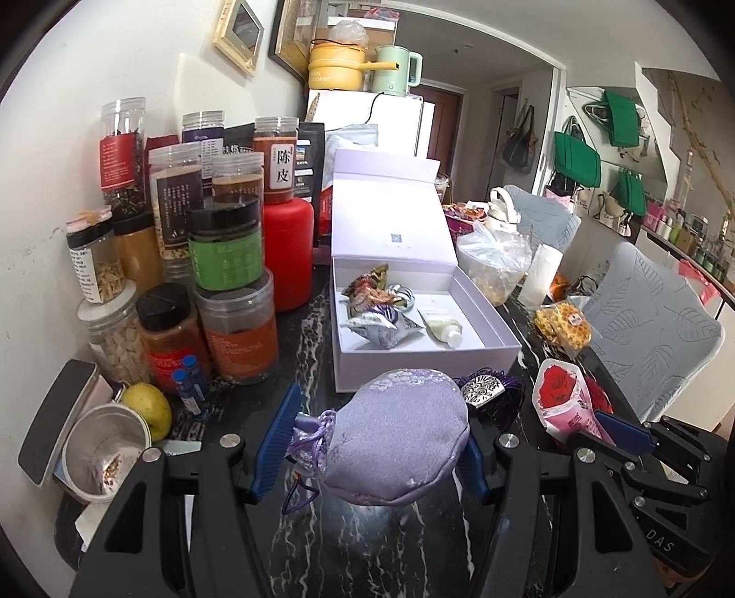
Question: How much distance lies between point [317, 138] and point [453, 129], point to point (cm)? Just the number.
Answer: 386.7

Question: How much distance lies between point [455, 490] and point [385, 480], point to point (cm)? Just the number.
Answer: 20.3

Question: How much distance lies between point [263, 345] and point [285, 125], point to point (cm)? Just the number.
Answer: 26.8

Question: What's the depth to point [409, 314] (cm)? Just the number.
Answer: 43.4

